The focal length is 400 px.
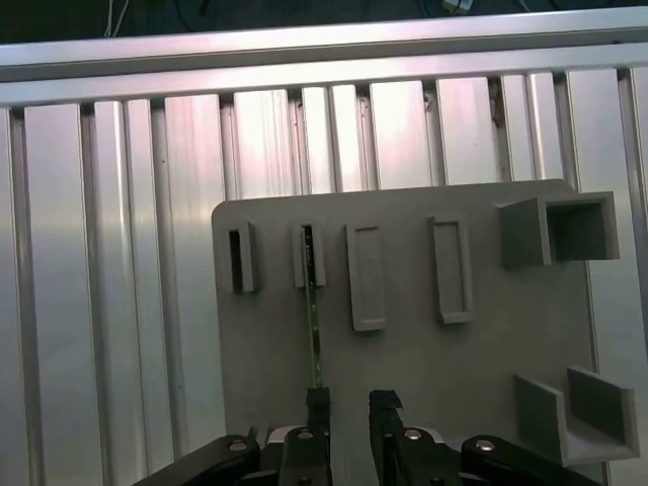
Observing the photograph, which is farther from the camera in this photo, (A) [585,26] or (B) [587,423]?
(A) [585,26]

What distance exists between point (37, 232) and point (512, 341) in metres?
0.274

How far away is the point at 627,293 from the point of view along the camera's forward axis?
0.233 m

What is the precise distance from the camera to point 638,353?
23.2 centimetres

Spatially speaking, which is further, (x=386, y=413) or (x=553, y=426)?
(x=553, y=426)

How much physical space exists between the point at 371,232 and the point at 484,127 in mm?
96

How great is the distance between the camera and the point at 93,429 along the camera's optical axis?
0.220 m

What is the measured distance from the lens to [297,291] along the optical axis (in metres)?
0.220

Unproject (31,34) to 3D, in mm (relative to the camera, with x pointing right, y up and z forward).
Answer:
(-775, 572, 1060)

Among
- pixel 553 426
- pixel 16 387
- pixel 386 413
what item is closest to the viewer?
pixel 386 413

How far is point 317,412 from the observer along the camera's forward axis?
0.449ft

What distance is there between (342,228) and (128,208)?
123 mm

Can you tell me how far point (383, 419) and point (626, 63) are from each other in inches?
10.17

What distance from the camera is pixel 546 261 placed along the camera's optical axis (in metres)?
0.187

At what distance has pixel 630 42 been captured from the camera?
241 millimetres

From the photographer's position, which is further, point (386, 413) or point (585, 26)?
point (585, 26)

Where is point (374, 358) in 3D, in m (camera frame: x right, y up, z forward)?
(0.028, -0.060, 0.220)

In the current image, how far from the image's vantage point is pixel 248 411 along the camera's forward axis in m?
0.217

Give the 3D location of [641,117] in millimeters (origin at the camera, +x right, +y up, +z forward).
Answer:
(192, 79, 238)

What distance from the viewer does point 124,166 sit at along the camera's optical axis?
0.751 ft

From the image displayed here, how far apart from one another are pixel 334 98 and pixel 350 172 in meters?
0.045

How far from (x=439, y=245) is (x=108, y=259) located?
184mm

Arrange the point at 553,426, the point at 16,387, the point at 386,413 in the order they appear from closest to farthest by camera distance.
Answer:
1. the point at 386,413
2. the point at 553,426
3. the point at 16,387
